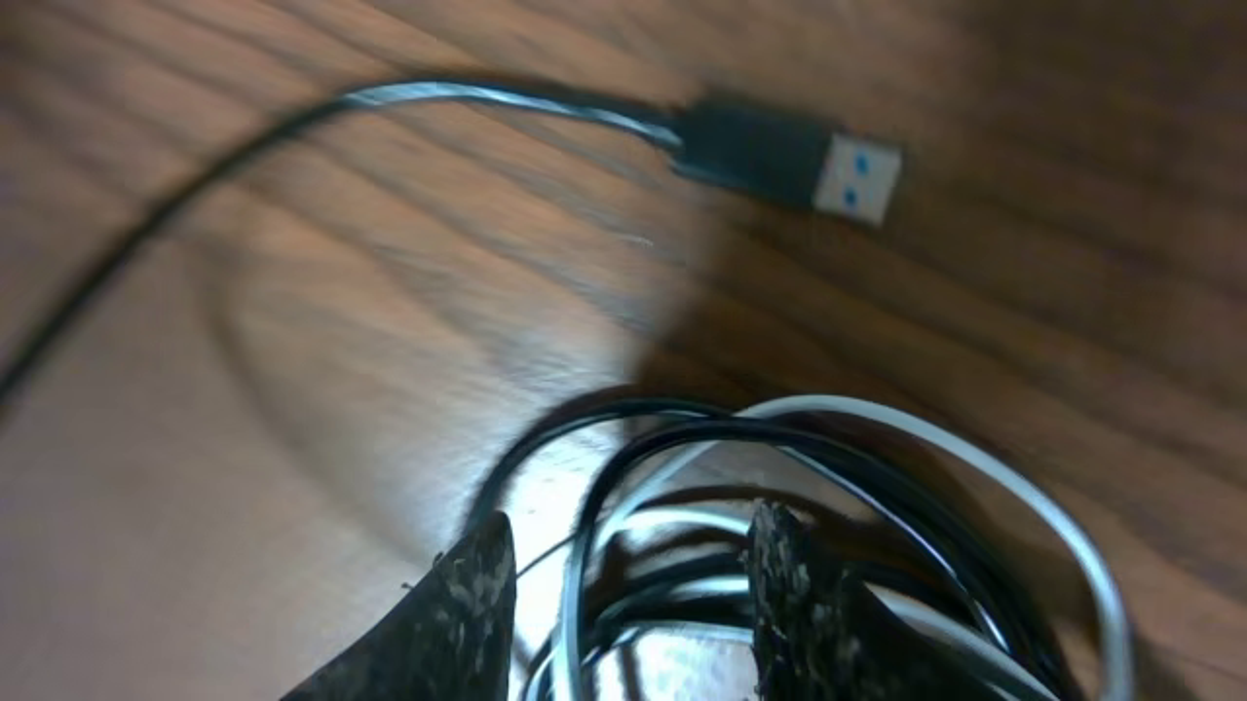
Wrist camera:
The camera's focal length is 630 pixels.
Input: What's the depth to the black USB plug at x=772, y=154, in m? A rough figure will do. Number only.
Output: 0.12
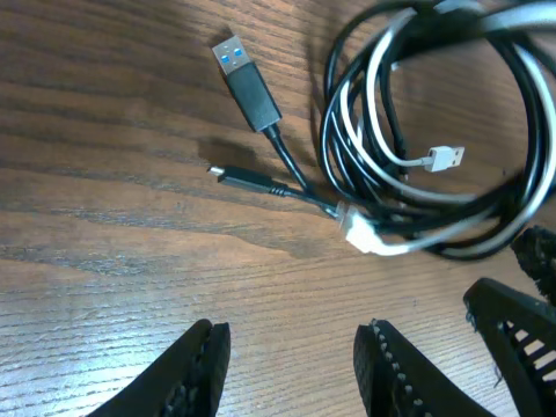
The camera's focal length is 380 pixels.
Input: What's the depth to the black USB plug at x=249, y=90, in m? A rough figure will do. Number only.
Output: 0.17
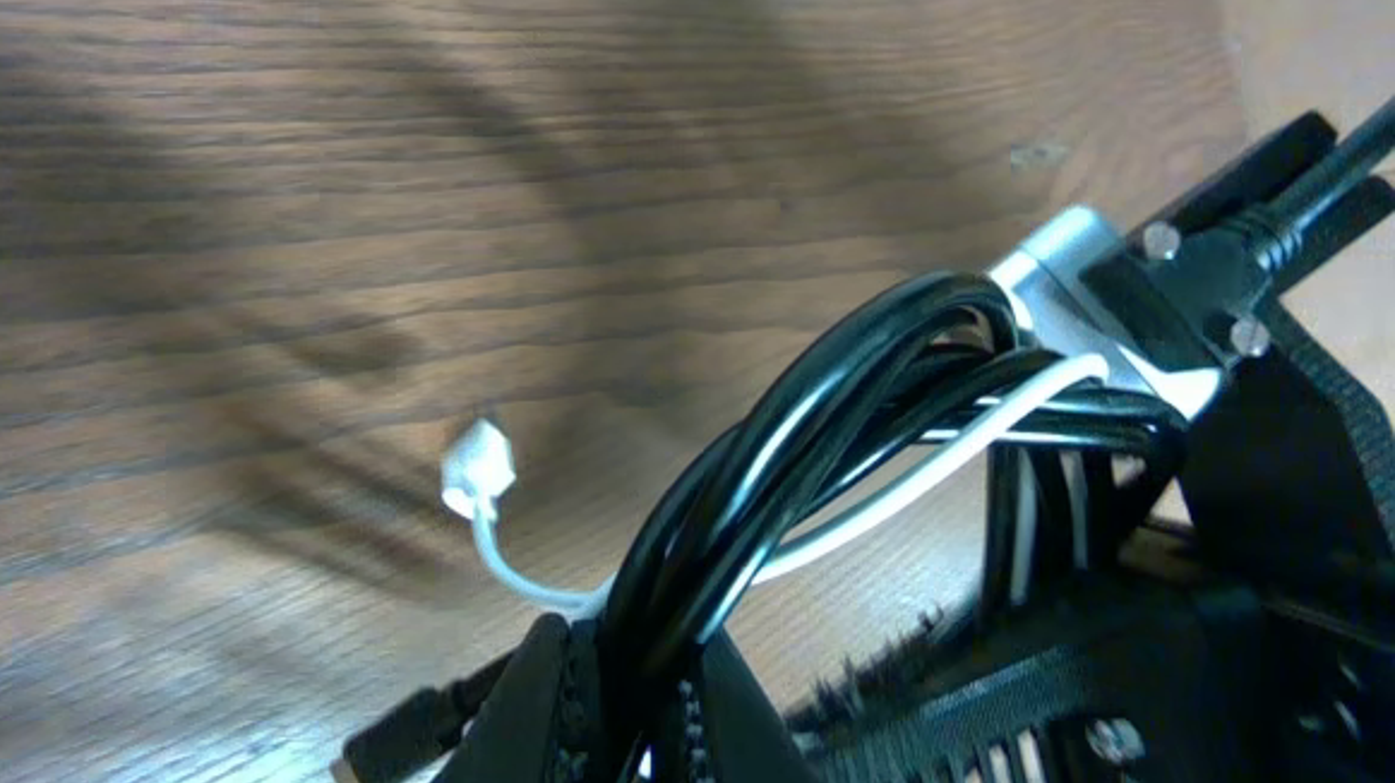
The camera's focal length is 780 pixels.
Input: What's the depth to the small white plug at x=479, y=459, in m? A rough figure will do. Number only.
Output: 0.20
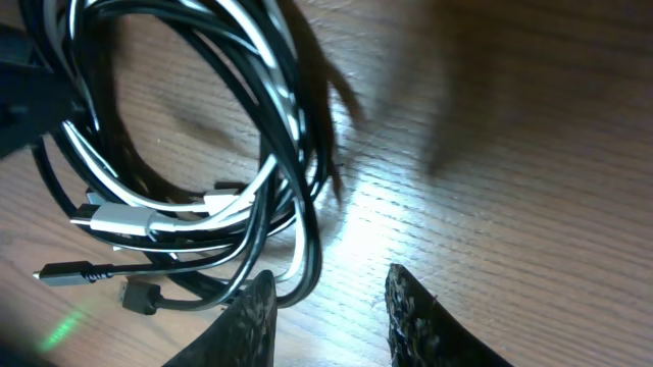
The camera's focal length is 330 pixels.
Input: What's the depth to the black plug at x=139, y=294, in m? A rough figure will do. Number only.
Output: 0.18
